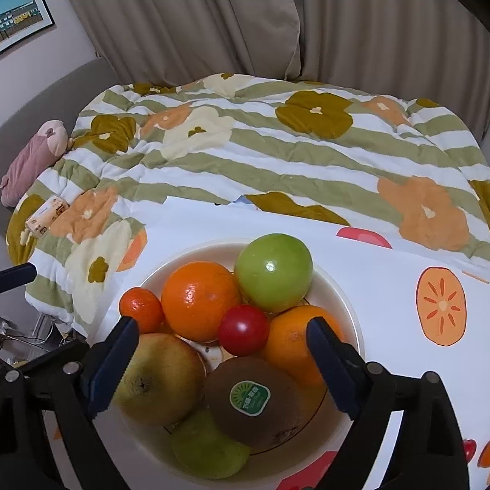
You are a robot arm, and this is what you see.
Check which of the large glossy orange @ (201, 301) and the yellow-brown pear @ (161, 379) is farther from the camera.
The large glossy orange.
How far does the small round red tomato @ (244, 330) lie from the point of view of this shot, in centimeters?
13.2 centimeters.
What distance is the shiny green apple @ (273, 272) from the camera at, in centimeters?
13.8 centimeters.
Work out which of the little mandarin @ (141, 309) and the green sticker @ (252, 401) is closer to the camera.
The green sticker.
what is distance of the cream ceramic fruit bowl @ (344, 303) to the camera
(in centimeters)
14.8 centimeters.
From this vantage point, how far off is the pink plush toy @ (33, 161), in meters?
0.604 meters.
